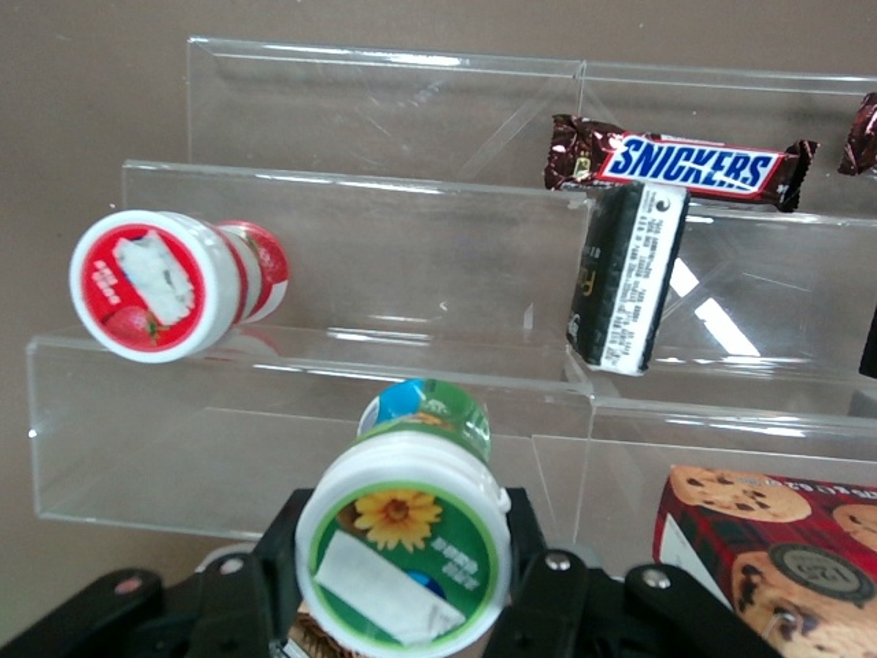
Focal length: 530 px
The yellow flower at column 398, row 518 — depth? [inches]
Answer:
Depth: 4.9 in.
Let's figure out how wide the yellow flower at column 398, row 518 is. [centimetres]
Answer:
Around 1.7 cm, I'd say.
